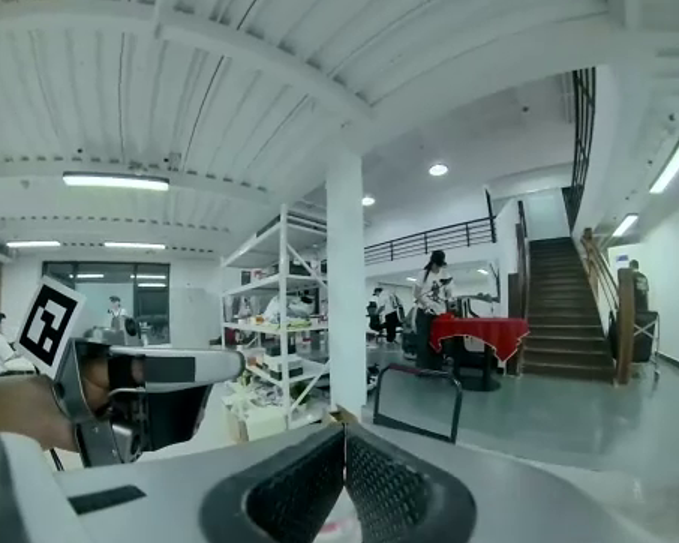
- Estimate the real-world distance between point x=549, y=354 and point x=369, y=218. Round it. Write numbers in words.
- eight hundred forty-seven centimetres
- What is the true 3D distance from point x=349, y=228 to point x=189, y=200? Round it. Write numbers in words.
- two hundred eighty-two centimetres
- Find the real distance, not the image one, between point x=197, y=278 and point x=450, y=213. Round it. Write numbers in words.
- eight hundred five centimetres
- How far off is point x=549, y=354 from whoever took this picture? Round it. Write numbers in words.
- two hundred twenty centimetres
- Which is more close to camera, point x=439, y=330 or point x=189, y=200?
- point x=439, y=330
- What distance separates point x=369, y=218 from the camera? Round it. Write numbers in words.
- nine hundred eighty-four centimetres
